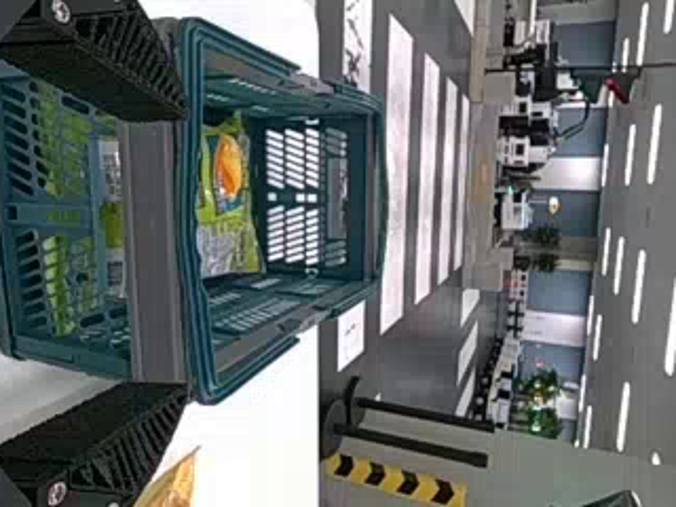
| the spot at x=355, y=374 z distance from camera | 3.01 m |
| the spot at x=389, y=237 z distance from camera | 3.39 m |
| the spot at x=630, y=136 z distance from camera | 9.42 m |
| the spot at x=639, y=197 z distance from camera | 8.02 m |
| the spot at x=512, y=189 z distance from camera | 8.80 m |
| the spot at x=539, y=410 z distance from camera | 9.94 m |
